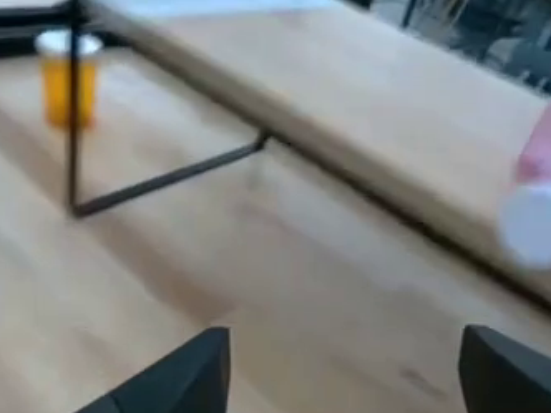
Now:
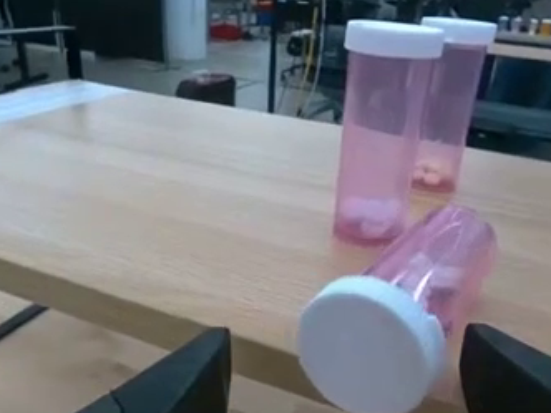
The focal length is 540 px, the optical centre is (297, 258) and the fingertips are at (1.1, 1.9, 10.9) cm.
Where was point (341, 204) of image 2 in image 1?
[529, 148]
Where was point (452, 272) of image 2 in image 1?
out of view
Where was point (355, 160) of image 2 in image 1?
[550, 124]
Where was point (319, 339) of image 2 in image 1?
[521, 210]
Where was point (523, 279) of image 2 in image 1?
out of view
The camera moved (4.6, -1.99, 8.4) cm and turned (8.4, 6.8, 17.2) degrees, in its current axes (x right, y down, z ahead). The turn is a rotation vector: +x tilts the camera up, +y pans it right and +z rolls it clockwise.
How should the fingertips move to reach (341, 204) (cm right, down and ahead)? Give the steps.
In image 1: (529, 148)
Lens distortion: small
Corrected for the turn = (529, 148) rotated by (-8.4, -6.8, -17.2) degrees = (424, 180)
Disparity in x = 424 - 341 = 83 px
Pixels from centre = 424 - 297 = 127 px
Depth = (focal length · move right - pixels from centre · move ahead) / disparity = (540 · 4.6 - 127 · 8.4) / 83 = (2484 - 1066.8) / 83 = 1417.2 / 83 = 17.1 cm
Right of the camera = (x - centre x) · depth / focal length = (341 - 297) · 17.1 / 540 = 1.4 cm
Down from the camera = (y - centre y) · depth / focal length = (204 - 258) · 17.1 / 540 = -1.7 cm
From the fingertips = (right, down, depth) - fingertips = (1.4, -1.7, 17.1) - (1.1, 1.9, 10.9) = (0.3, -3.6, 6.2) cm
Between the fingers? no
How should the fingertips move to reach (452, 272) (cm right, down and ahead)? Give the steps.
In image 1: out of view, so can't triangulate
Depth by eye ≈ 11.6 cm
Right of the camera = (x - centre x) · depth / focal length = (452 - 297) · 11.6 / 540 = 3.3 cm
Down from the camera = (y - centre y) · depth / focal length = (272 - 258) · 11.6 / 540 = 0.3 cm
From the fingertips = (right, down, depth) - fingertips = (3.3, 0.3, 11.6) - (1.1, 1.9, 10.9) = (2.2, -1.6, 0.7) cm
Between the fingers? maybe
